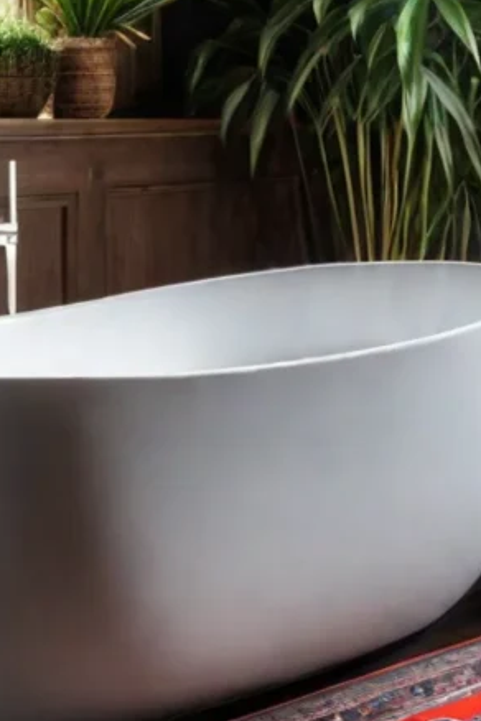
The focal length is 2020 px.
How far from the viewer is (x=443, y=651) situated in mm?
3597

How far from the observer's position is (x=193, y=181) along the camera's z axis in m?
4.50

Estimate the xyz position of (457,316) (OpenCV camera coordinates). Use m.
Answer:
(0.43, -0.09, 4.08)

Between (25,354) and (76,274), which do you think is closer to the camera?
(25,354)

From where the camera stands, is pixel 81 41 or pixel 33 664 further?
pixel 81 41

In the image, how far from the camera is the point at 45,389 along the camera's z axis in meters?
2.66

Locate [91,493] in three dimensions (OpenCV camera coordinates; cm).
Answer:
(-20, 18, 271)

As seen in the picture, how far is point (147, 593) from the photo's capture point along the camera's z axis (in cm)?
281

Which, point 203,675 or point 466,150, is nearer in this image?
point 203,675

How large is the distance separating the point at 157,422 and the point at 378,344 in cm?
147

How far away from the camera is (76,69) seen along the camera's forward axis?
421 cm

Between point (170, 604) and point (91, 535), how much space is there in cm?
19

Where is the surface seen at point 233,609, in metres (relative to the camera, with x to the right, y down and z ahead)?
(-0.01, 0.36, 2.95)

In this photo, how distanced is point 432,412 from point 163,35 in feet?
5.66

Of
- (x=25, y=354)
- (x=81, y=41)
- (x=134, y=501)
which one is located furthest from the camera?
(x=81, y=41)

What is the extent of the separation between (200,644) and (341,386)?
1.41ft

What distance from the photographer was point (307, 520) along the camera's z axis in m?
3.01

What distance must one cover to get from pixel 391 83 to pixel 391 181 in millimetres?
296

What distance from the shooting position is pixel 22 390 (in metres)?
2.65

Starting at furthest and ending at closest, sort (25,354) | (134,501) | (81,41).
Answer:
1. (81,41)
2. (25,354)
3. (134,501)

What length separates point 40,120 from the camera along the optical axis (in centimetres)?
406

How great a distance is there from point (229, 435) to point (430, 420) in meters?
0.49

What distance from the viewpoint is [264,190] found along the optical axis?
4.73 metres
